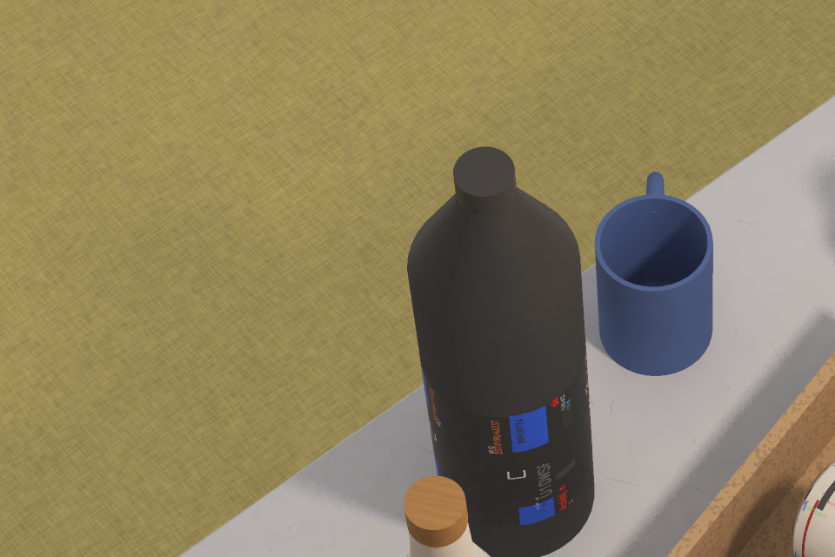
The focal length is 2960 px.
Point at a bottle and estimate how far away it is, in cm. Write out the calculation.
Position in the image: (505, 359)
Edge pixels: (420, 357), (585, 347)
Span in the image = sqrt((585 - 420)^2 + (357 - 347)^2) = 165 px
Physical span: about 8.6 cm
Distance = focal length * physical span / span in the image = 2960 * 8.6 / 165 = 154.3 cm
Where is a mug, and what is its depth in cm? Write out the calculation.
Position in the image: (654, 258)
Edge pixels: (654, 171), (654, 375)
Span in the image = 375 - 171 = 204 px
Physical span: about 11.8 cm
Distance = focal length * physical span / span in the image = 2960 * 11.8 / 204 = 171.2 cm
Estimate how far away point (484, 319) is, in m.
1.471
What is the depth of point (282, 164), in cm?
258.7
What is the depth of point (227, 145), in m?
2.603
